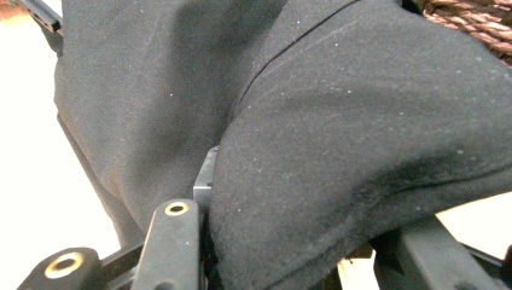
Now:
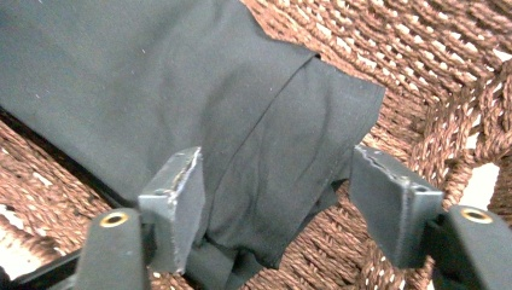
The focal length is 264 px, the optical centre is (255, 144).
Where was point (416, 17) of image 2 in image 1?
out of view
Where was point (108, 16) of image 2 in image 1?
out of view
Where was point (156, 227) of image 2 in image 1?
on the gripper
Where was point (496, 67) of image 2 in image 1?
out of view
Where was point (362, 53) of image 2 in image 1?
out of view
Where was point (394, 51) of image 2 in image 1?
out of view
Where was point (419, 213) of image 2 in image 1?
moved
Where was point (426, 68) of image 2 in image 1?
out of view
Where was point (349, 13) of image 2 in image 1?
out of view
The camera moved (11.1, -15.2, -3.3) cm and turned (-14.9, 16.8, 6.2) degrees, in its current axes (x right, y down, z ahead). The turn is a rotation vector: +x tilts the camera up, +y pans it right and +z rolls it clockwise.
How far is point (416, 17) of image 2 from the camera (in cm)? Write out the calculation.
Match in image 1: out of view, so can't triangulate
Depth ~ 18.9 cm
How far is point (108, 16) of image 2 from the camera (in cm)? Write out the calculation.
Match in image 1: out of view, so can't triangulate
Depth ~ 16.8 cm
